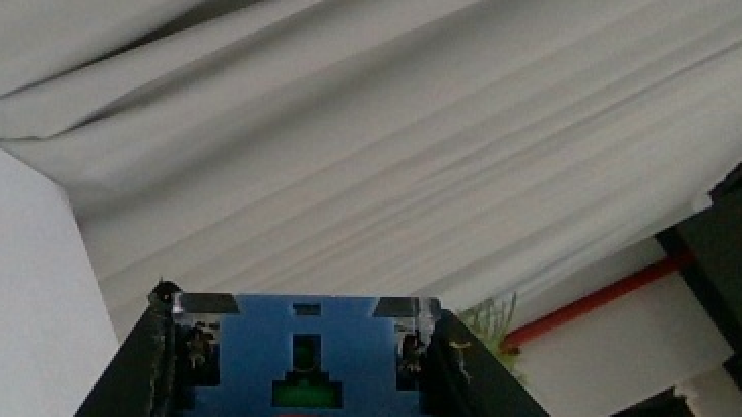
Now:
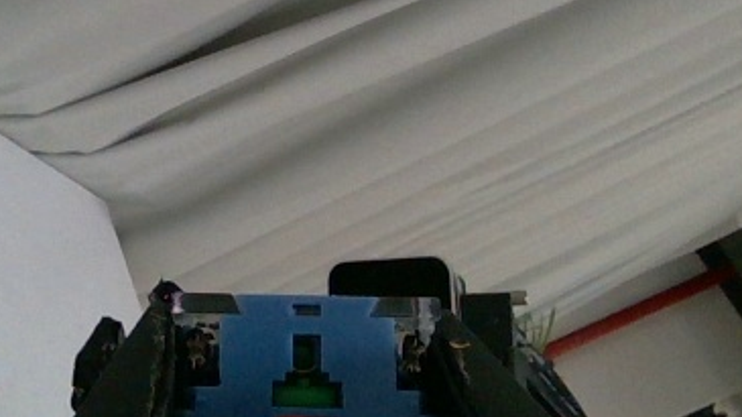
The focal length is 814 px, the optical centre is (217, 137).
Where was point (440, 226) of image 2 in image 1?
[398, 211]
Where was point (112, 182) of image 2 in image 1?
[70, 167]
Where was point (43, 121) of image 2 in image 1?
out of view
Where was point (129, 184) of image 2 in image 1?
[87, 169]
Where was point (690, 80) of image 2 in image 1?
[636, 64]
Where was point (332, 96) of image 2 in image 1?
[285, 79]
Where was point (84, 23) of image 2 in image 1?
[35, 6]
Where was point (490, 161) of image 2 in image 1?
[445, 145]
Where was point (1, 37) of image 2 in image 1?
out of view
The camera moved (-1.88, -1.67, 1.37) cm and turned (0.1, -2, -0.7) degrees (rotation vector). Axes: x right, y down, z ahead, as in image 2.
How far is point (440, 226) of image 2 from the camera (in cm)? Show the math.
In image 1: (398, 211)
Lens distortion: small
Without the rotation = (398, 211) rotated by (-0.1, 2, 0.7) degrees = (427, 215)
Shift in x = 427 − 440 = -13 px
Pixels from centre = 427 − 217 = 210 px
Depth = (focal length × move right − pixels from centre × move ahead) / shift = (814 × (-1.88) − 210 × 1.37) / (-13) = (-1530.32 − 287.7) / (-13) = -1818.02 / (-13) = 139.8 cm
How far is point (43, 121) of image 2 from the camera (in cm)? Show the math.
In image 1: out of view, so can't triangulate
Depth by eye ≈ 82.5 cm
